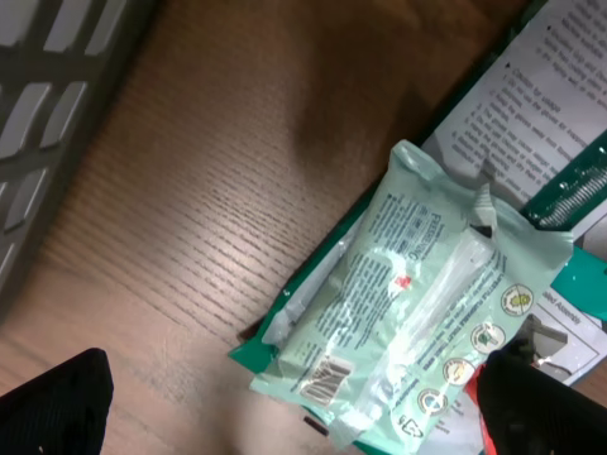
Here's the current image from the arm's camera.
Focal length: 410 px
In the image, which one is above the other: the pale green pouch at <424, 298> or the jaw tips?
the pale green pouch at <424, 298>
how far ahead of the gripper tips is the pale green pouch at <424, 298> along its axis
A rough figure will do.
~7 centimetres
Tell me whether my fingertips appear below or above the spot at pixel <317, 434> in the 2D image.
above
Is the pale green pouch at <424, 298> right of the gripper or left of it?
right
